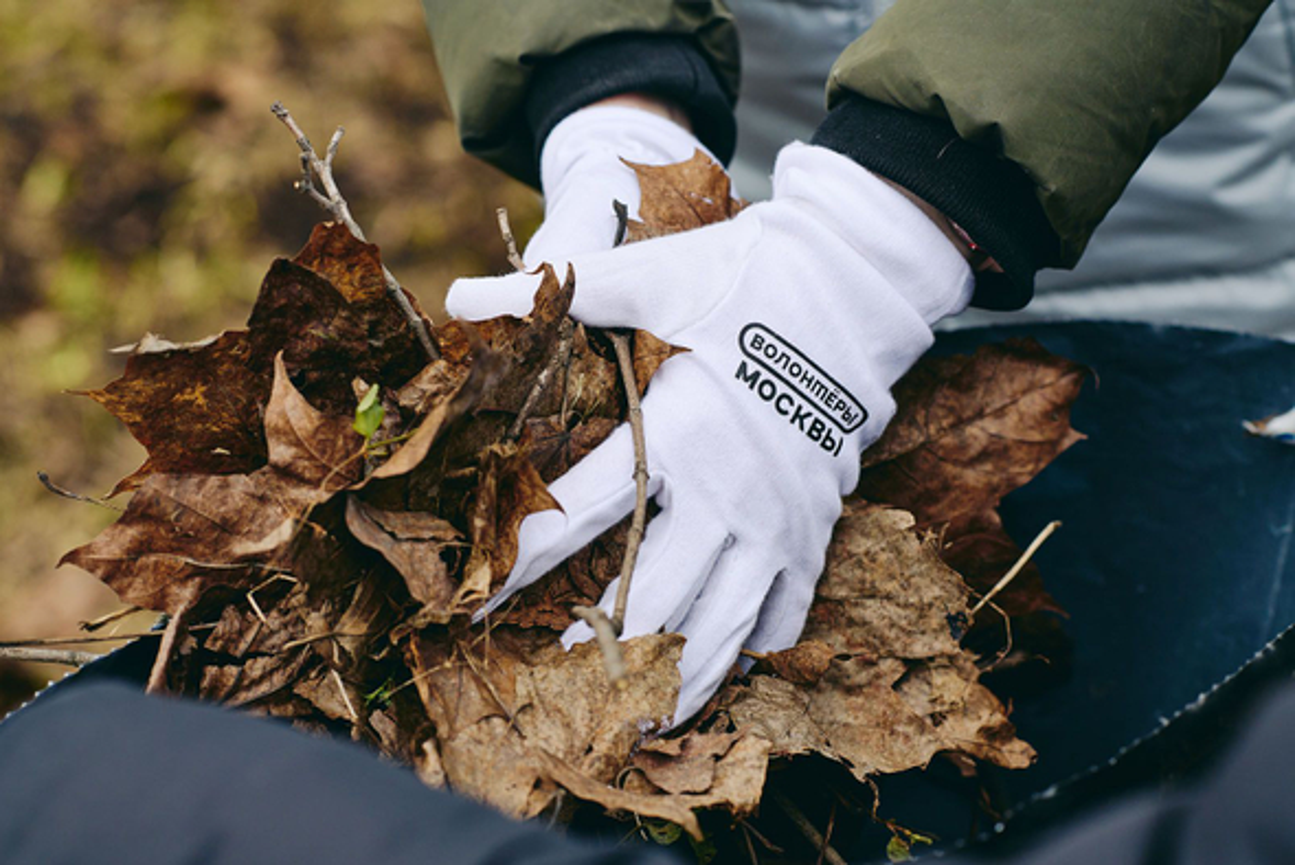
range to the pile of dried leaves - 37.2 cm
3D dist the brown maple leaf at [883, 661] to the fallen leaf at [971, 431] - 11.2 cm
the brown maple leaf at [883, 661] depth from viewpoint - 41.6 cm
